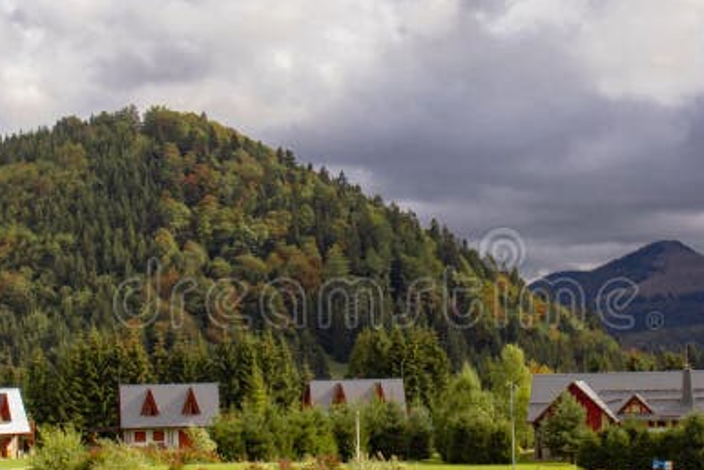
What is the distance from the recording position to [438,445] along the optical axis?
78563 mm

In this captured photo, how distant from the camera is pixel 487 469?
68244 millimetres

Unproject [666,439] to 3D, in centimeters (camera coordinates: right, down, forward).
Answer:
(1792, 1173, 6235)

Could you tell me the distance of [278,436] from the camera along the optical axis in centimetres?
6776

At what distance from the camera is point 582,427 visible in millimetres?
75001

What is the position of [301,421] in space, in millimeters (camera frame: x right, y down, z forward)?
(-3127, 11800, 69550)

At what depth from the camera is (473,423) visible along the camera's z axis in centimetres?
7563

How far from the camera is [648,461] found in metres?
62.6

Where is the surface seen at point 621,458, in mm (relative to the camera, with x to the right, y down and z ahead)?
(15567, 12967, 63377)

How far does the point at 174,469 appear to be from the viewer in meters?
38.8

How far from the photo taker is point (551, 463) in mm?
76209

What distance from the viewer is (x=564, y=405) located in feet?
258
